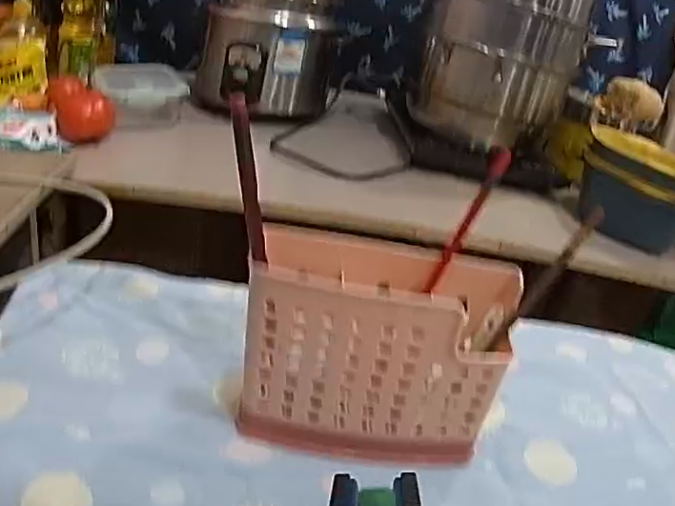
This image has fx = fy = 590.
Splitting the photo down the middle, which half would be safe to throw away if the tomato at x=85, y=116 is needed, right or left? Right.
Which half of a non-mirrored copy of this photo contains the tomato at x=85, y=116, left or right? Left.
